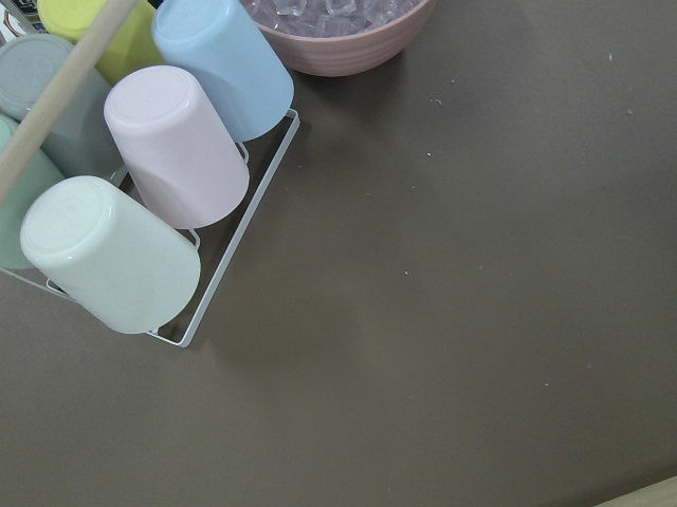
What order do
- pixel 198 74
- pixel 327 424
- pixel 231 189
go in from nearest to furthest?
pixel 198 74 → pixel 231 189 → pixel 327 424

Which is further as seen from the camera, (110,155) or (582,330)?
(582,330)

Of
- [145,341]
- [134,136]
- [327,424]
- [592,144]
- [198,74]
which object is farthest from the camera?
[592,144]

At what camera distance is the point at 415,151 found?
1.427 ft

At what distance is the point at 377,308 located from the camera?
39.4cm

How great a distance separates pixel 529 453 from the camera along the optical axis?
1.160ft

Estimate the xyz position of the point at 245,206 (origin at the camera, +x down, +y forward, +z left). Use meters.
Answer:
(-0.043, 0.427, 0.081)

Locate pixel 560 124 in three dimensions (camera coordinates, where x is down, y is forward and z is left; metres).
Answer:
(-0.117, 0.434, -0.195)

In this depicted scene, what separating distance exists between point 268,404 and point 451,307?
0.16 metres

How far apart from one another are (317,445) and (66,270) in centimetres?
21.4

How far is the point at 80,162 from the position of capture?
0.33m

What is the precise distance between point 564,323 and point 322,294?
190 mm

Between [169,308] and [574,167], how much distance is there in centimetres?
34.5

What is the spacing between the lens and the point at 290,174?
0.44m

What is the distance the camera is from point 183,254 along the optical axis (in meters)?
0.31

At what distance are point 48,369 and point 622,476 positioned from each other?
442 mm

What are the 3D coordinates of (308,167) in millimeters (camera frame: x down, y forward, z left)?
(-79, 437, 27)

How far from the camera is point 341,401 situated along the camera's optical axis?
37.3 centimetres

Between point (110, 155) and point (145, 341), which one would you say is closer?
point (110, 155)

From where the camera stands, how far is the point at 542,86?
1.466 ft

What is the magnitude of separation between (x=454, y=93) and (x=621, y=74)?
0.498 ft

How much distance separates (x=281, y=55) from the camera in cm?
39.5

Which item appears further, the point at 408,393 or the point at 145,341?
the point at 145,341
